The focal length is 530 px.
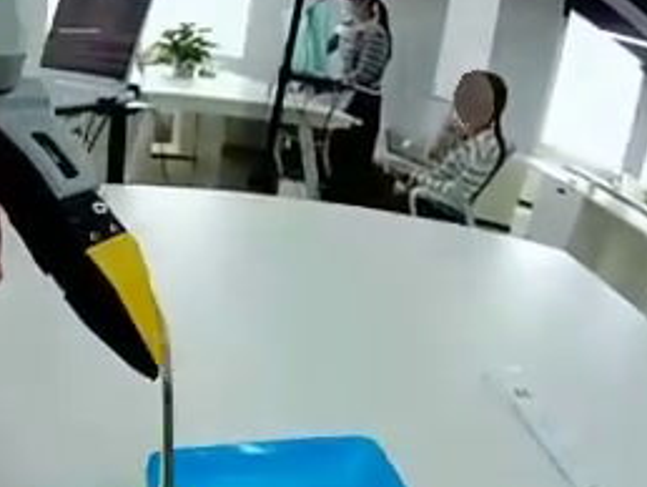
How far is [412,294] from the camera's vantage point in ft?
1.99

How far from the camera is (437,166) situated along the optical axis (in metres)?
2.21

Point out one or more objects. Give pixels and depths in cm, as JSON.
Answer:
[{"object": "counter", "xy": [402, 347], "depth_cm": 48.3}]

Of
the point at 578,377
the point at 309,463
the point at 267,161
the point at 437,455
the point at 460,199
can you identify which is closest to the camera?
the point at 309,463

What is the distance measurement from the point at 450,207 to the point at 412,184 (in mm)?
209

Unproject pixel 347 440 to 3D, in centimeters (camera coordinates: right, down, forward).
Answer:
(1.5, 9.9, 26.0)

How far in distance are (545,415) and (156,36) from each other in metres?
3.21

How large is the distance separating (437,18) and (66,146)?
15.006ft

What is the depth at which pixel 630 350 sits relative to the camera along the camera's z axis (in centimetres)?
69.8

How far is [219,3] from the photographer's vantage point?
3.91m

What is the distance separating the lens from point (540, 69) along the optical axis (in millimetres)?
4052

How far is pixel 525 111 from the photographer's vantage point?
4154 millimetres

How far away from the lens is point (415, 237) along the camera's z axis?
0.83 m

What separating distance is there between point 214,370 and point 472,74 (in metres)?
2.03

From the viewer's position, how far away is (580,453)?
0.41 metres

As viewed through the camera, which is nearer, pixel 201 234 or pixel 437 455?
pixel 437 455

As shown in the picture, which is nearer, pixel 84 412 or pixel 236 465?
pixel 236 465

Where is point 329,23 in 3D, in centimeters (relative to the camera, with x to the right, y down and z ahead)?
(6.7, -81.2, 184.8)
